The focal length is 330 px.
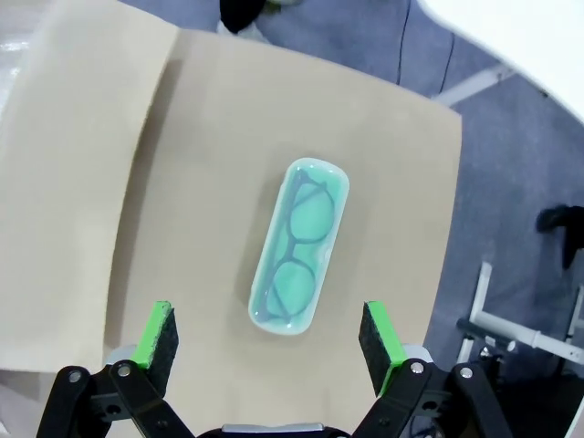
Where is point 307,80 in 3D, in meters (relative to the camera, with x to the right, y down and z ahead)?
(0.016, -0.152, 0.323)

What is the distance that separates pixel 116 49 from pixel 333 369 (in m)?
0.379

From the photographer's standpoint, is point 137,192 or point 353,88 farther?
point 353,88

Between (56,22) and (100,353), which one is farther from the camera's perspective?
(100,353)

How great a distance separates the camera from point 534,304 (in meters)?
1.434

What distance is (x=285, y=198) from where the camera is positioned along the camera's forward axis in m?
0.296

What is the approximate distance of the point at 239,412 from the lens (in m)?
0.309

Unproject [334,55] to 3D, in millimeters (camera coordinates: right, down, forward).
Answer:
(178, -723, 1265)

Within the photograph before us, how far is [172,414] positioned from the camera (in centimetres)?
7.4

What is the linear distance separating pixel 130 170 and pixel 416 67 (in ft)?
4.778

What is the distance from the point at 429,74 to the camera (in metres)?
1.343

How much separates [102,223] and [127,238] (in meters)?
0.041

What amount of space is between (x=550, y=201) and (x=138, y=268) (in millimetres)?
2006

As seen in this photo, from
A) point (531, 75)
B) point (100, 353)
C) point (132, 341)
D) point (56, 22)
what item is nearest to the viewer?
point (56, 22)

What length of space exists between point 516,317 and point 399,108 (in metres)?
1.623

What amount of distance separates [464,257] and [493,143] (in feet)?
1.938

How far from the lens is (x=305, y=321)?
0.293 meters

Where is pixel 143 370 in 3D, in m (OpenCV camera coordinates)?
(-0.049, 0.048, 0.094)

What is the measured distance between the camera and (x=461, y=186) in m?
1.340

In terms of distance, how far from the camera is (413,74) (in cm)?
132.8

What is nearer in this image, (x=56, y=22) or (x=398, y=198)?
(x=56, y=22)

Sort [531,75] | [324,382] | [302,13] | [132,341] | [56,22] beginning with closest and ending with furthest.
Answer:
[56,22] < [132,341] < [324,382] < [531,75] < [302,13]

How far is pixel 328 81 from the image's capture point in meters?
0.327
